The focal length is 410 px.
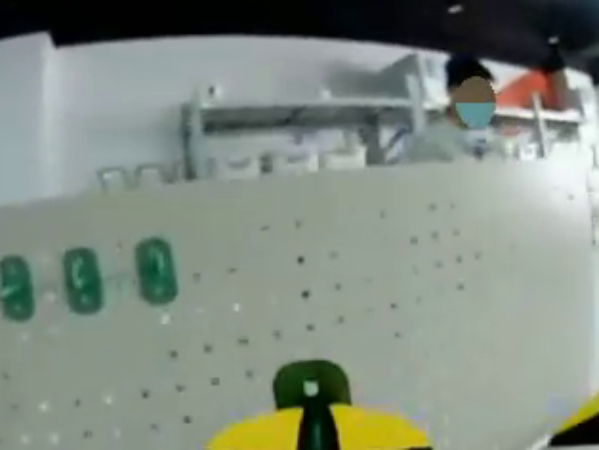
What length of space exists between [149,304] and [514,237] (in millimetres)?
352

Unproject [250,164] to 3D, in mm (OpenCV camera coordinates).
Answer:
(-270, -332, 2220)

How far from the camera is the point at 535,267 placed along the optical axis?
39.7cm

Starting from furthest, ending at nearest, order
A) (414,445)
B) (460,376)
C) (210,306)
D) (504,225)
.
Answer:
(504,225) > (460,376) > (210,306) > (414,445)

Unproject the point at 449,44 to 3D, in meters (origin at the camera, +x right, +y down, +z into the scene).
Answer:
(1.338, -1.615, 3.208)

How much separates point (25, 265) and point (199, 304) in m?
0.126

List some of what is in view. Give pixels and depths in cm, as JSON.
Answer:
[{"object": "green hook", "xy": [309, 389], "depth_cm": 11.5}, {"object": "white pegboard", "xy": [323, 325], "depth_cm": 30.2}]

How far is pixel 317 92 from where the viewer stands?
287.9 cm

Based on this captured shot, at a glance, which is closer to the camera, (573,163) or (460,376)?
(460,376)

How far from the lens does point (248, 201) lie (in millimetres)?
286

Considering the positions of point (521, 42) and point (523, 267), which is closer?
point (523, 267)

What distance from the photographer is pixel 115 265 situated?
250 mm

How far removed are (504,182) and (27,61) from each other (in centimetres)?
281.8

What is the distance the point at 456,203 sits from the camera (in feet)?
1.164

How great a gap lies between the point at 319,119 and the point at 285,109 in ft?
1.199

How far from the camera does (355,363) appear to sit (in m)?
0.311

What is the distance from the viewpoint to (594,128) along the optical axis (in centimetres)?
386.0

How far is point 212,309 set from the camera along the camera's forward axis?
10.76 inches
